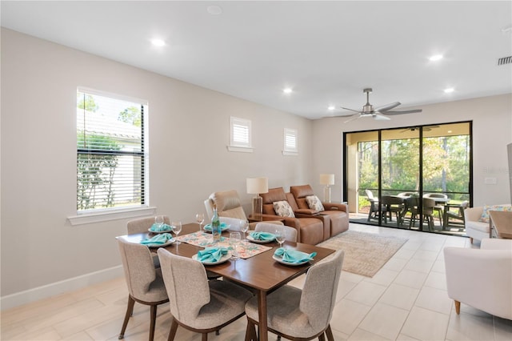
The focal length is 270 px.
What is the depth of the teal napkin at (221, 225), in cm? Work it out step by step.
Opposite edges: (203, 227), (229, 226)
Physical span ≈ 27.3 cm
Span in the image = sqrt((229 - 203)^2 + (227 - 226)^2) = 26 px
Distance = focal length * physical span / span in the image = 270 * 27.3 / 26 = 283.5 cm
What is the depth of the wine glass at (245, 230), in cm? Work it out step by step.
Opposite edges: (245, 220), (244, 239)
Physical span ≈ 17.9 cm
Span in the image = sqrt((245 - 244)^2 + (239 - 220)^2) = 19 px
Distance = focal length * physical span / span in the image = 270 * 17.9 / 19 = 254.4 cm
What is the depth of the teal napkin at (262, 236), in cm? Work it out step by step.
Opposite edges: (249, 236), (275, 236)
Physical span ≈ 23.8 cm
Span in the image = 275 - 249 = 26 px
Distance = focal length * physical span / span in the image = 270 * 23.8 / 26 = 247.2 cm
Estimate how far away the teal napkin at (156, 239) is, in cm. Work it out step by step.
Opposite edges: (140, 242), (172, 237)
Physical span ≈ 28.0 cm
Span in the image = sqrt((172 - 140)^2 + (242 - 237)^2) = 32 px
Distance = focal length * physical span / span in the image = 270 * 28.0 / 32 = 236.2 cm
